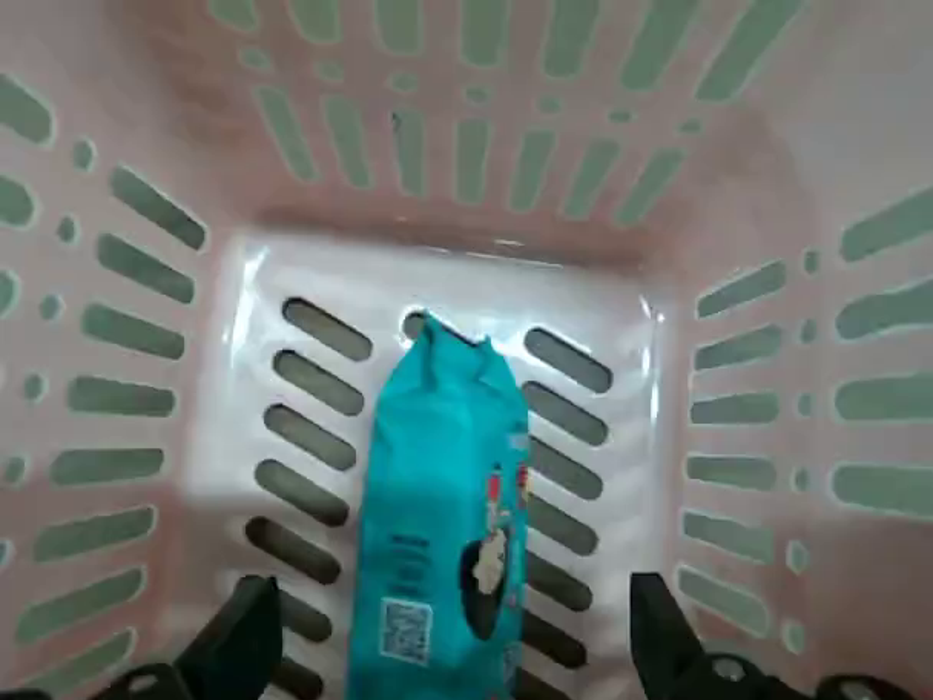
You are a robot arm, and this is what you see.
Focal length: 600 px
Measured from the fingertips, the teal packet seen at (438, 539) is 1.9 centimeters away.
